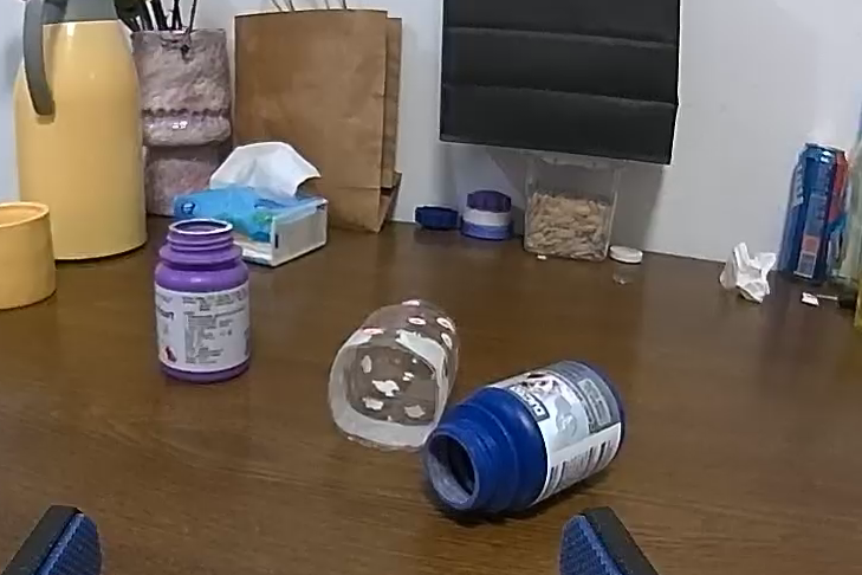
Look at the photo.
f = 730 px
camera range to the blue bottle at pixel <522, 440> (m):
0.321
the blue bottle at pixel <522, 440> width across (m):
0.061
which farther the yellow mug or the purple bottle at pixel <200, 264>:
yellow mug
